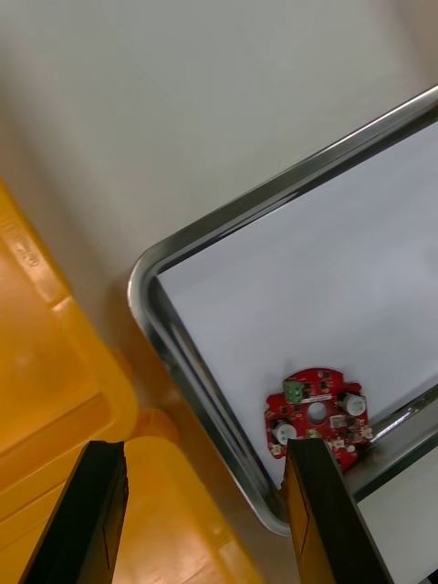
**Question:** Okay, pixel column 80, row 115 versus pixel column 130, row 390: which one's closer to the camera?
**Answer:** pixel column 130, row 390

**Question:** What's the range from the camera to pixel column 45, row 204? Give it in inches. Round it.
**Answer:** 11

**Question:** Range to pixel column 196, row 280? Give it in inches. Round it.
**Answer:** 11

**Question:** Distance from pixel column 130, row 390 to pixel column 80, row 115? Give it in inches. Round it.
**Answer:** 8

